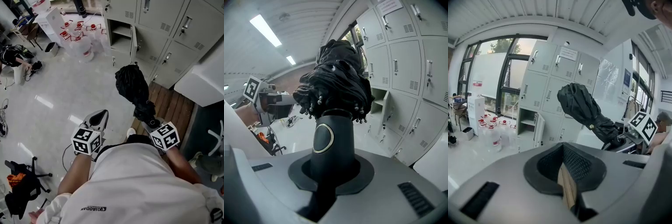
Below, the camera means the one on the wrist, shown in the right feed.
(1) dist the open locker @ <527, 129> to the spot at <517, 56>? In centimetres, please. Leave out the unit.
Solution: 174.6
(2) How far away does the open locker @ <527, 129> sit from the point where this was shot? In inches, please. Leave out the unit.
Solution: 44.5
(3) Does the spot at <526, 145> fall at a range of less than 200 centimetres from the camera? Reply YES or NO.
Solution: YES
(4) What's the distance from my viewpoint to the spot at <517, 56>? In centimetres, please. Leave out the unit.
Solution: 122.5
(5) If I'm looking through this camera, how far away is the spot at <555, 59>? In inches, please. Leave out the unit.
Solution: 28.8
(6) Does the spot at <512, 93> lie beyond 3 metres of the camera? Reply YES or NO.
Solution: NO
